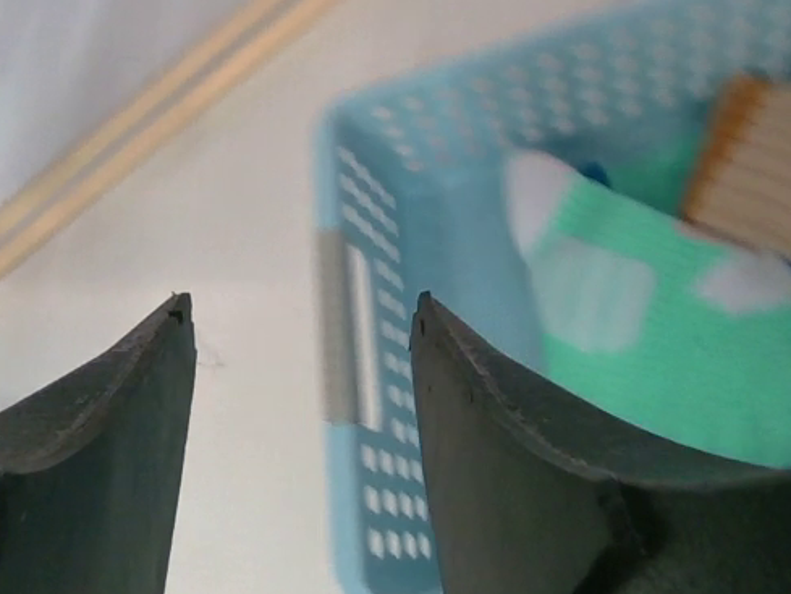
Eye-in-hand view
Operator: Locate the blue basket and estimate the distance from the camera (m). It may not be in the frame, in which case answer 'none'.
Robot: x=348, y=327, 0.269 meters
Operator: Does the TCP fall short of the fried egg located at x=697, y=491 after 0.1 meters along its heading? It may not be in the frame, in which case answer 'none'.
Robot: none
